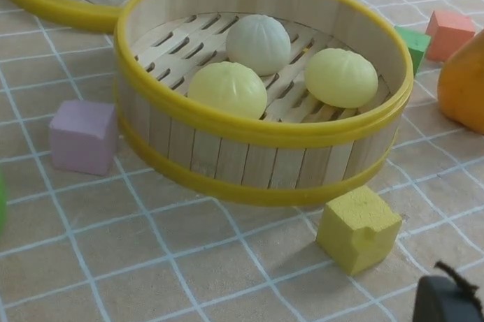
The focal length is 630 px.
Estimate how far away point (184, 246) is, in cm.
39.5
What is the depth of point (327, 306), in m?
0.375
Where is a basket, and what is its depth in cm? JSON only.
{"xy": [288, 158], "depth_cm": 40.7}
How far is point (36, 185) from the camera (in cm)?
41.5
